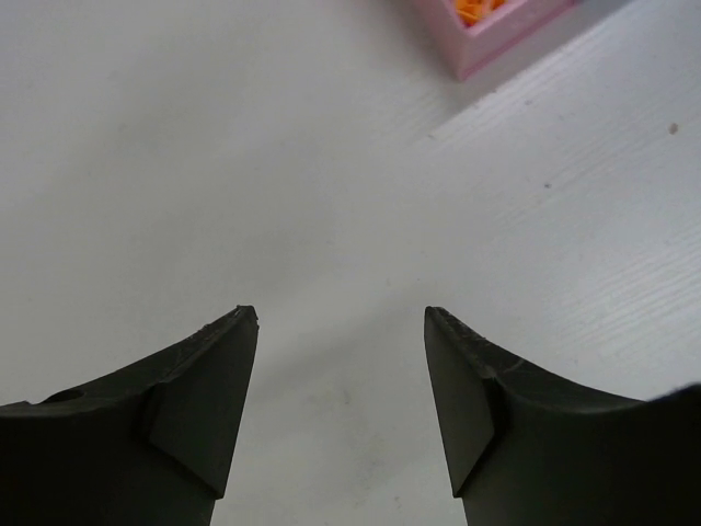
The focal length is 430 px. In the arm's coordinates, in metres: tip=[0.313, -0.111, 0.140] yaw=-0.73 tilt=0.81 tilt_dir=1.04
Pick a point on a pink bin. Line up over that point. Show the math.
Pink bin: at (468, 48)
Where the gripper would land: (384, 274)
Error right in the picture ≈ 0.046 m
Error up in the picture ≈ 0.110 m
Picture right, in the arm's axes = (cos(yaw), sin(yaw)) = (cos(-0.73), sin(-0.73)) = (0.745, -0.667)
Picture up, in the arm's axes = (-sin(yaw), cos(yaw)) = (0.667, 0.745)
Move = error right · picture right + error up · picture up = 0.046 · (0.745, -0.667) + 0.110 · (0.667, 0.745) = (0.108, 0.051) m
Goal = tip + move = (0.313, -0.111) + (0.108, 0.051) = (0.421, -0.060) m
Distance to move = √(0.108² + 0.051²) = 0.119 m
Lined up to begin with (within 0.02 m)? 0.119 ≥ 0.02, so no
